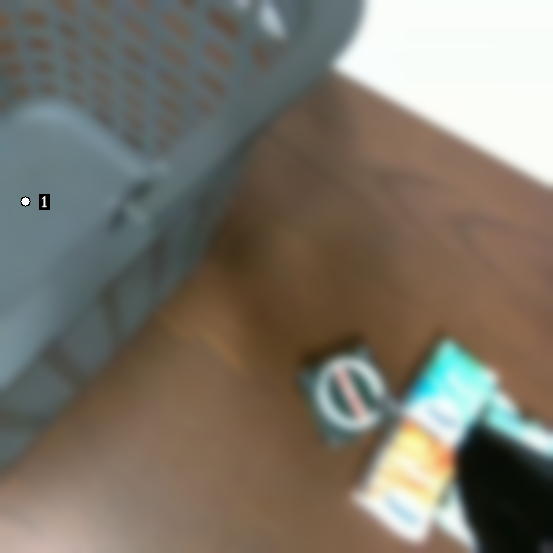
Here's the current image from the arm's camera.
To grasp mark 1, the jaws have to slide left.
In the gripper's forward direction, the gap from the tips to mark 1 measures 351mm.
